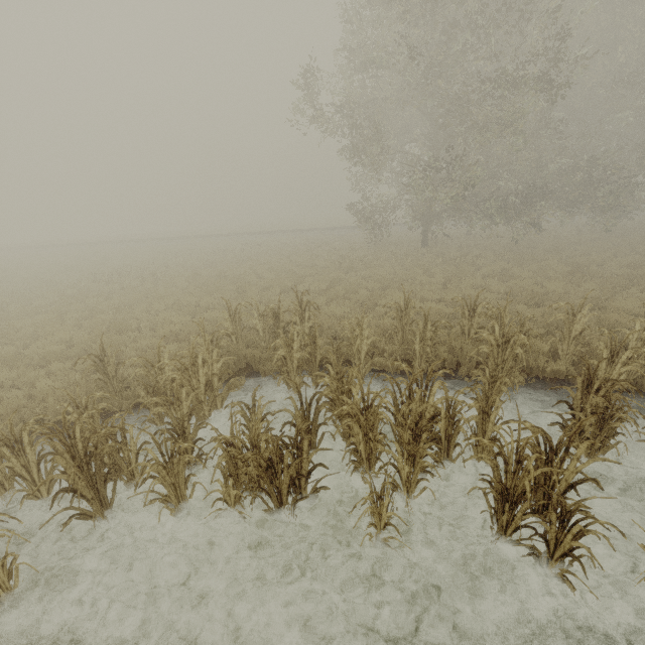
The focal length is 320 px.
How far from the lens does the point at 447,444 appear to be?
505 cm

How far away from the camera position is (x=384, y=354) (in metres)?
7.96

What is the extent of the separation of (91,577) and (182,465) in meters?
1.73

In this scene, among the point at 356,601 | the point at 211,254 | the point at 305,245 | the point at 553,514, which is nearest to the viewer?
the point at 553,514

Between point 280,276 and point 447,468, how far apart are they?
40.1ft

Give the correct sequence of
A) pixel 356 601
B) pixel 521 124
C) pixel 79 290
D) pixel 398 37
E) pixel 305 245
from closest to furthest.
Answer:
pixel 356 601
pixel 521 124
pixel 398 37
pixel 79 290
pixel 305 245

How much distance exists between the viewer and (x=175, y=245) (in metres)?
31.6

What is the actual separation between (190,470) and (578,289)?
13.1 meters

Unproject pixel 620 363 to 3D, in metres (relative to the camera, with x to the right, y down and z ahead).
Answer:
(4.85, 0.66, 5.25)

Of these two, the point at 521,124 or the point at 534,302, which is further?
the point at 521,124

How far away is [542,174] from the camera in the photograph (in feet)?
60.7

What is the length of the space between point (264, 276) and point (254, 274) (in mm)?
564

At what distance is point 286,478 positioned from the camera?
4328 millimetres

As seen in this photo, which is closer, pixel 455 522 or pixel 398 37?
pixel 455 522

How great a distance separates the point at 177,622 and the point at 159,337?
7514 millimetres

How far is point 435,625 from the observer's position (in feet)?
11.8

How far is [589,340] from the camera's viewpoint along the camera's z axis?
7.57m

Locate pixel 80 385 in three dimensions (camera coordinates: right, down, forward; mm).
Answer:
(-5261, 1367, 7000)

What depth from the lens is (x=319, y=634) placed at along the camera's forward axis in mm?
3605

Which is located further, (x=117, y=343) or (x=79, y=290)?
(x=79, y=290)

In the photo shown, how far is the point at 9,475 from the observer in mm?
4664
